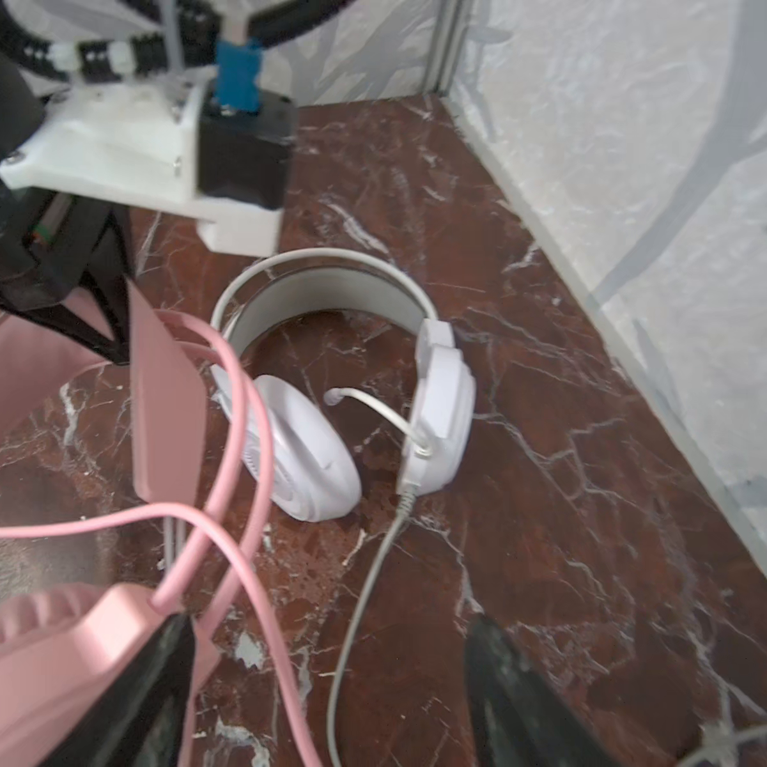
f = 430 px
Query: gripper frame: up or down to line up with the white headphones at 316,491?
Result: Down.
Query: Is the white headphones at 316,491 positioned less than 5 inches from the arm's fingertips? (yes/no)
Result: No.
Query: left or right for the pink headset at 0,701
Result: Left.
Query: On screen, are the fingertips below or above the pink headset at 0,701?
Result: Above.
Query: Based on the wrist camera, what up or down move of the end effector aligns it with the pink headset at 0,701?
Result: Down 0.3 inches.
